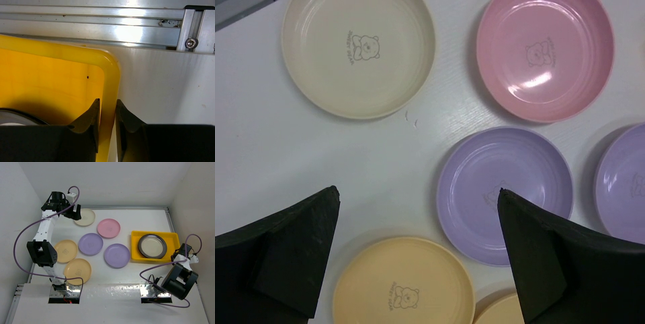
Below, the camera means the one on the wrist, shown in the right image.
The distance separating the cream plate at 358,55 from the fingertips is 0.283 m.
